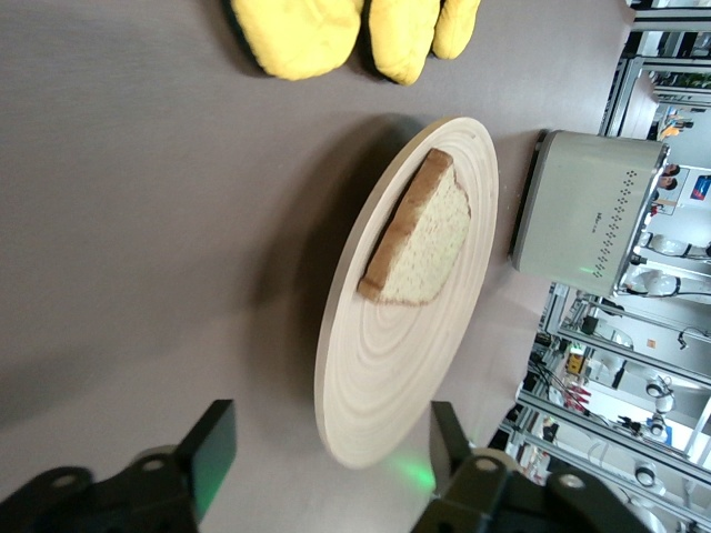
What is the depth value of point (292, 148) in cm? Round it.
24
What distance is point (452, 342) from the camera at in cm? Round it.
48
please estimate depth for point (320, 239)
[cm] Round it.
29
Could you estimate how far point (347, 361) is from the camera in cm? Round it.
33
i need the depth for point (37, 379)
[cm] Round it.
17
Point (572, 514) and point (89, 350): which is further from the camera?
point (89, 350)
